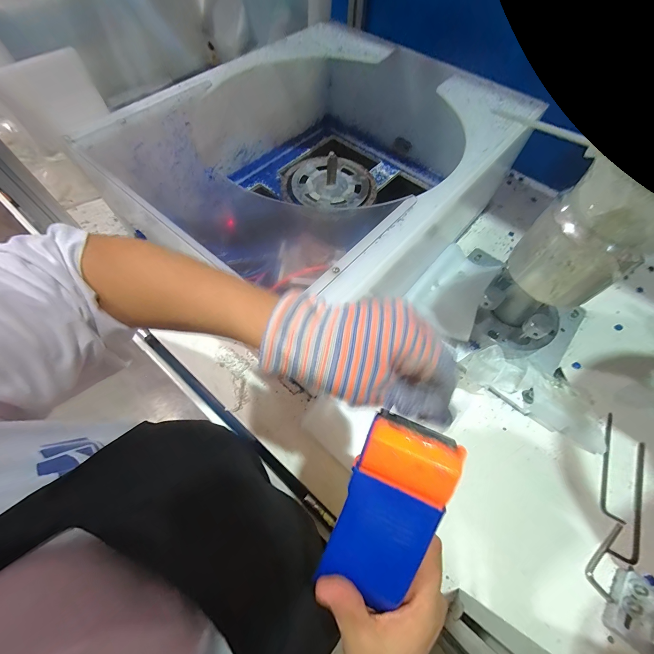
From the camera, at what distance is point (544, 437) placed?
422 millimetres

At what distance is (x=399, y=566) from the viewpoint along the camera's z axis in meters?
0.20

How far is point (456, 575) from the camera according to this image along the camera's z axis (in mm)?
353

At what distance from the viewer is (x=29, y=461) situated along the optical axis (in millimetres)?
179

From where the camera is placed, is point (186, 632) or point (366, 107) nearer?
point (186, 632)

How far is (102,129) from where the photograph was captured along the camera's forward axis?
40.7 centimetres

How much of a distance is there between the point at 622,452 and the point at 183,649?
54.3cm

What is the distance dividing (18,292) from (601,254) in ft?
1.56

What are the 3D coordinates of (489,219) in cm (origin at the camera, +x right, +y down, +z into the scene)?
(32.5, -21.6, 60.5)

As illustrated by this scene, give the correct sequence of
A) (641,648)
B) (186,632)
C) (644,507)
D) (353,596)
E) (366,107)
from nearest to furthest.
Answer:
(186,632) → (353,596) → (641,648) → (644,507) → (366,107)

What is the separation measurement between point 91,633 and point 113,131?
522 millimetres

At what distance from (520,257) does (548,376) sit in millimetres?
185

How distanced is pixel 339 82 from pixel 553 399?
721mm

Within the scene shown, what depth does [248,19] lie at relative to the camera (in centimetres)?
66.9

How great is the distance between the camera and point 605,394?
45.0 cm

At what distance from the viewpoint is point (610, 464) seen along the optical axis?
405 mm

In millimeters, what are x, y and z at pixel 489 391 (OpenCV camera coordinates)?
(242, 96, 449)

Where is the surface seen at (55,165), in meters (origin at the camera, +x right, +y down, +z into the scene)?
(-0.527, -0.313, 0.584)

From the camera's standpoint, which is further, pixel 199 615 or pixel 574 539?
pixel 574 539

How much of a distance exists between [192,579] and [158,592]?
0.02 m

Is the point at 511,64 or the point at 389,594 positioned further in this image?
the point at 511,64

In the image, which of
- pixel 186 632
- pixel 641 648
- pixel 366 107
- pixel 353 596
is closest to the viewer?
pixel 186 632

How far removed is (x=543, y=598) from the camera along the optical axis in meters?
0.34
